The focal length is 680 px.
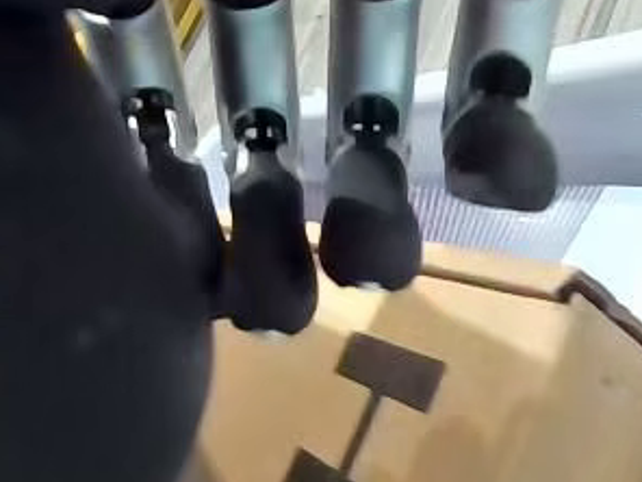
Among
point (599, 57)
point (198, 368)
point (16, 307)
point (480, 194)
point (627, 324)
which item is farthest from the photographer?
point (599, 57)

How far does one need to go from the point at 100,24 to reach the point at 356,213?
0.054 m

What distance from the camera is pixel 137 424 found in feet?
0.286

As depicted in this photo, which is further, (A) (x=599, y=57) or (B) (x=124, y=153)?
(A) (x=599, y=57)

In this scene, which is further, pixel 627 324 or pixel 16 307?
pixel 627 324

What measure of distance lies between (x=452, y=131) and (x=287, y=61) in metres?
0.034

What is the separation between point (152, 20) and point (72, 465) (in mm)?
76

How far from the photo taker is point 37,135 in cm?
6.4

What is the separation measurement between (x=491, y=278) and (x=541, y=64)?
3.73 inches

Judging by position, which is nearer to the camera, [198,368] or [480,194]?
[198,368]

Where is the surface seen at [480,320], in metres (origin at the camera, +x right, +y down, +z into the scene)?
(0.045, 0.023, 0.200)

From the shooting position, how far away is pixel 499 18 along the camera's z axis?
0.115 meters

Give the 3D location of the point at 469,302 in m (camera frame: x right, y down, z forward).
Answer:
(0.043, 0.018, 0.206)

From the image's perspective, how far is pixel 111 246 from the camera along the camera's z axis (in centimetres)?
8.2

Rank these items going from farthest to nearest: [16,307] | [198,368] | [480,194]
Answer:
[480,194] → [198,368] → [16,307]

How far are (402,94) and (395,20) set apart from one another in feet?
0.046

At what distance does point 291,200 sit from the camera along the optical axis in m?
0.117

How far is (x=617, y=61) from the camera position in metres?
0.284

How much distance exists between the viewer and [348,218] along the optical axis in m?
0.113

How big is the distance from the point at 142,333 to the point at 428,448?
0.125 m

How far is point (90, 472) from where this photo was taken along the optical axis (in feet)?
0.267

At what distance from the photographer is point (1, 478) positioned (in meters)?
0.072

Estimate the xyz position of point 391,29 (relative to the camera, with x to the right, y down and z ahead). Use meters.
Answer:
(0.012, -0.036, 0.119)
